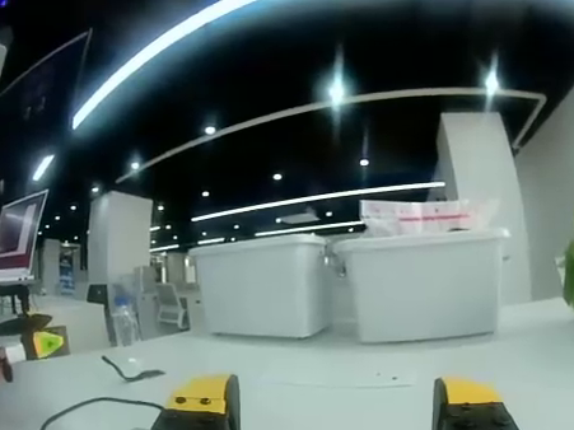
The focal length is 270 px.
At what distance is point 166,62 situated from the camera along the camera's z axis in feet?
7.42

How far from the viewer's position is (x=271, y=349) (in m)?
0.59

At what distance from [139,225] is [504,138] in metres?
5.81

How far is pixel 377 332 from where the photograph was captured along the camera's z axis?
1.752ft

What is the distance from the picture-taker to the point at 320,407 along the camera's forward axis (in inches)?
10.78

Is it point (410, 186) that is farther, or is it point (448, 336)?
point (410, 186)

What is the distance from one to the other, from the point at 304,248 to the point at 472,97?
2928 mm

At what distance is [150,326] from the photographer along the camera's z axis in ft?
10.39

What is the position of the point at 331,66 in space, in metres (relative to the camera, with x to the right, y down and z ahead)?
(0.363, -1.489, 2.374)

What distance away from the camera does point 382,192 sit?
15.253 ft

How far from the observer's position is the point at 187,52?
2182 millimetres

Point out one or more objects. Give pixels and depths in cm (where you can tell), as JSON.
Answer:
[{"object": "laptop", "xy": [15, 234]}, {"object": "strap", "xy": [144, 374], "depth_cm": 39.3}]

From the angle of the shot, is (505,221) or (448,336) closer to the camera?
(448,336)

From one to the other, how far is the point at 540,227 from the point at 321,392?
12.847 feet

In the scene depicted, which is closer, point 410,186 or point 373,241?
point 373,241

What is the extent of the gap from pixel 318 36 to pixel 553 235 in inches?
138.10

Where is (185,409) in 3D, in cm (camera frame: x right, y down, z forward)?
(-4.1, 6.6, 7.3)

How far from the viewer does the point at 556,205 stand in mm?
2000
